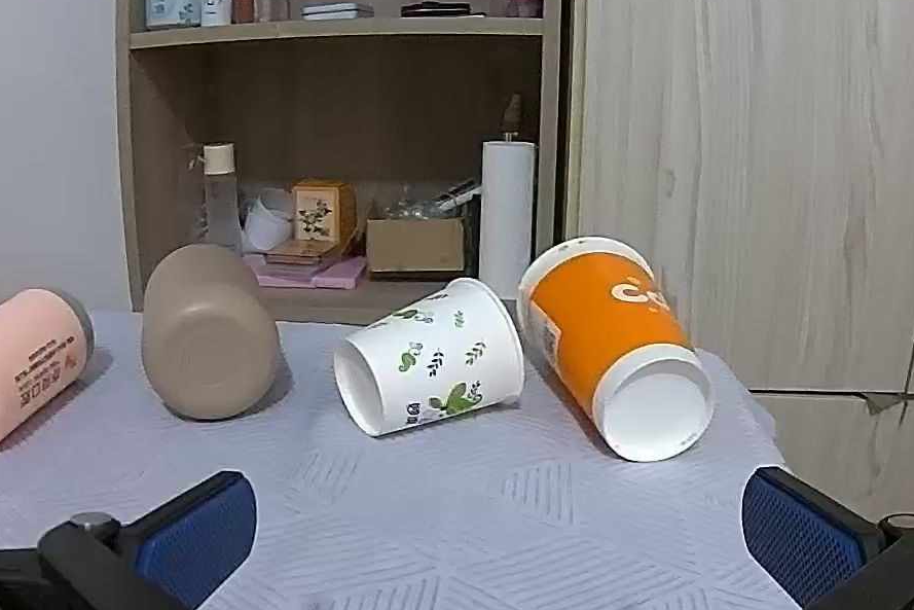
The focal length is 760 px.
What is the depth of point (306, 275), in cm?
89.4
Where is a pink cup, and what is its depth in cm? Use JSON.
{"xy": [3, 367], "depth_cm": 32.2}
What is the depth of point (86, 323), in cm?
39.9
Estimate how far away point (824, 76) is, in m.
0.66
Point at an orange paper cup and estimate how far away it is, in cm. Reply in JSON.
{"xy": [615, 357], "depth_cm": 35.6}
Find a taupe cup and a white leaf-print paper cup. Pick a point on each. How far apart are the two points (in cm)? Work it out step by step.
Taupe cup: at (209, 347), depth ≈ 36.3 cm
White leaf-print paper cup: at (430, 357), depth ≈ 36.6 cm
Offset in the image plane ≈ 11.2 cm
Depth offset = 36.6 - 36.3 = 0.3 cm
Distance = √(offset in the image plane² + depth offset²) = √(11.2² + 0.3²) = 11.2 cm
